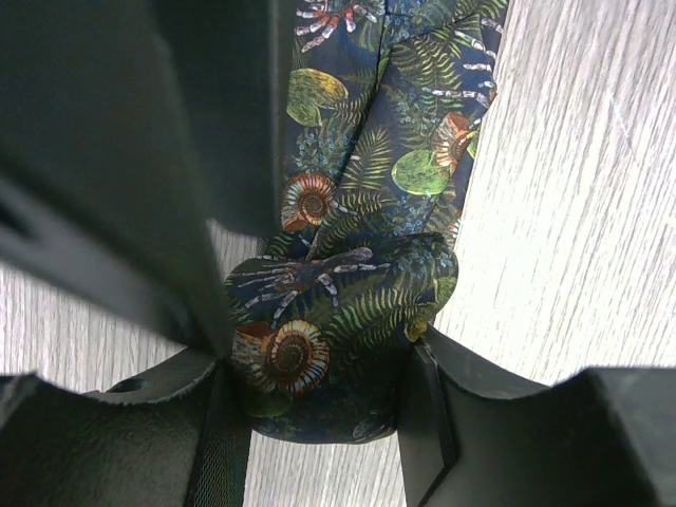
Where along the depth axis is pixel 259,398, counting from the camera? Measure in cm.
10.3 centimeters

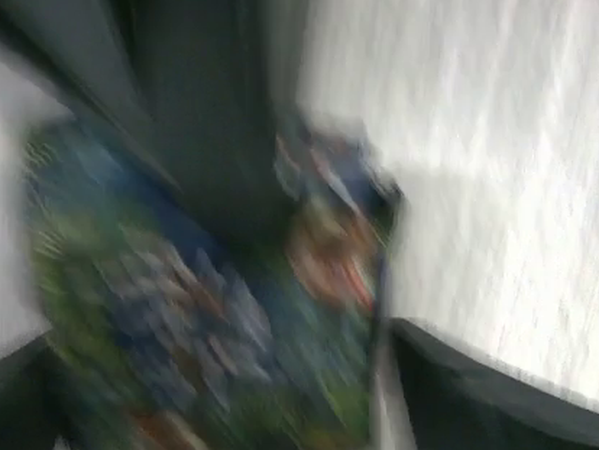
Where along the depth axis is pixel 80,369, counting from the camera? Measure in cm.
11.3 centimeters

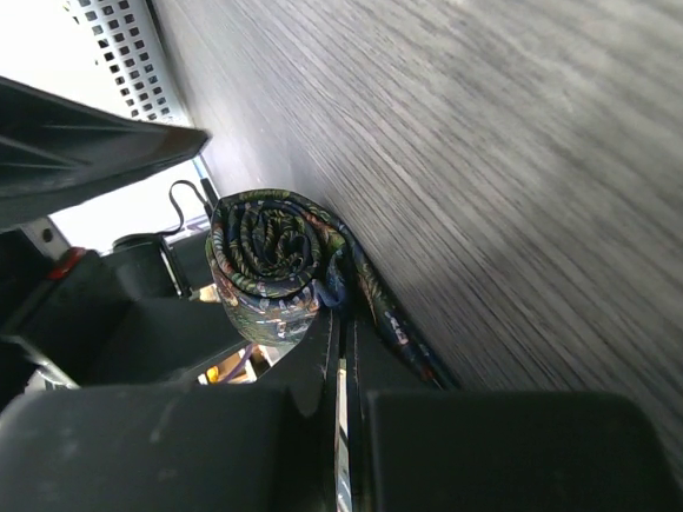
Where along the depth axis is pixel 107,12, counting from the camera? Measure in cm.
36.4 centimeters

